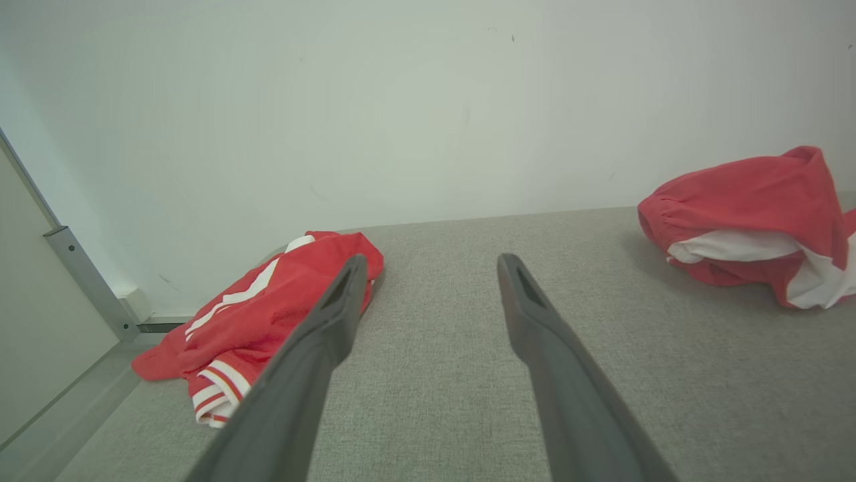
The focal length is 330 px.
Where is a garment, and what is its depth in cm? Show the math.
Position in the image: (215, 352)
Opposite edges: (189, 384), (366, 238)
Size in the image = sqrt((366 - 189)**2 + (384 - 238)**2) = 229 px
True size ~ 19.7 cm
Distance from the camera = focal length * true size / size in the image = 330 * 19.7 / 229 = 28.4 cm
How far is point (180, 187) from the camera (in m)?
0.71
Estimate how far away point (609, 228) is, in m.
0.40
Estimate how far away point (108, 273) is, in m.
0.84
